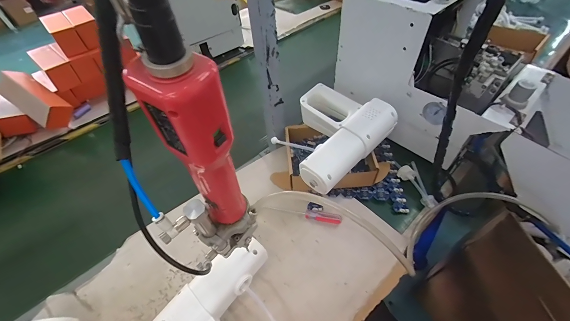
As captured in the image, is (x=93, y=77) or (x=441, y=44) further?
(x=93, y=77)

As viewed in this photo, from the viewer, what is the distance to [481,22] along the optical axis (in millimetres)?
229

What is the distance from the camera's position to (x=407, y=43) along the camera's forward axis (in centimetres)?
45.4

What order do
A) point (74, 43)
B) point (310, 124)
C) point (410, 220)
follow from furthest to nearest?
point (74, 43)
point (310, 124)
point (410, 220)

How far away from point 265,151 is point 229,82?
0.448 metres

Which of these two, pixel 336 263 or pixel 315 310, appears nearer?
pixel 315 310

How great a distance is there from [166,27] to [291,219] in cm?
41.3

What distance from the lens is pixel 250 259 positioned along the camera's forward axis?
1.267 ft

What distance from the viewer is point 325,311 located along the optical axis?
15.57 inches

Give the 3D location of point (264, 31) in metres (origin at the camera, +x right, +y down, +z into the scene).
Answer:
(-0.032, -0.201, 0.410)

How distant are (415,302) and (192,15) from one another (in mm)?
1287

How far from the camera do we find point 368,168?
527 millimetres

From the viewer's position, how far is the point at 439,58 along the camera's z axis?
559 millimetres

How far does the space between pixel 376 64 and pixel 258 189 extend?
0.342 meters

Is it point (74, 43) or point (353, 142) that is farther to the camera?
point (74, 43)

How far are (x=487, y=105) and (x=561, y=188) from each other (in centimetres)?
16.7

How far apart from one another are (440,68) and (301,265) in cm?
45.9

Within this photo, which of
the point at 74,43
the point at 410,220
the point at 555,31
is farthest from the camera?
the point at 555,31

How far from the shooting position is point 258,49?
0.432 m

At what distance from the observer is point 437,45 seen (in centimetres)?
53.9

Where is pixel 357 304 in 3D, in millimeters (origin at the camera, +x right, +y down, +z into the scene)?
(109, 217, 399)

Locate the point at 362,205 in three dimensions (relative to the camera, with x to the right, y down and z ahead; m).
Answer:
(0.147, 0.084, 0.499)

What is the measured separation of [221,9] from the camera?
2.638 feet
